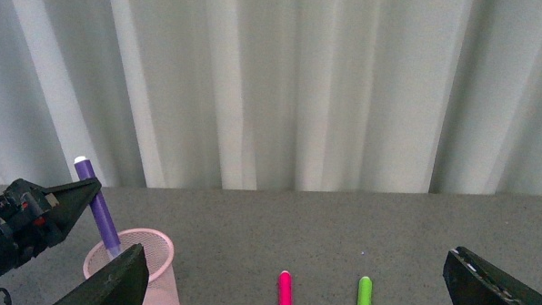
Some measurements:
Input: Cutting away the image from the bottom up, is the purple pen @ (83, 166) gone before the green marker @ (364, 299)?
Output: No
Input: If you push the purple pen @ (83, 166) sideways from its right side, as seen from the camera, does it move toward the gripper or away from the gripper?
Output: Away from the gripper
Input: If you cut the photo in half but wanted to keep the green marker @ (364, 299), which half would you keep, right or left?
Output: Right
Input: In a mirrored, selfie-style preview of this shot, which way from the pink pen @ (285, 279) is the purple pen @ (83, 166): right or left?
Output: Right
Input: Starting a slow downward pan at the top of the picture, which would a viewer see before the other: the purple pen @ (83, 166) or the green marker @ (364, 299)?
Output: The purple pen
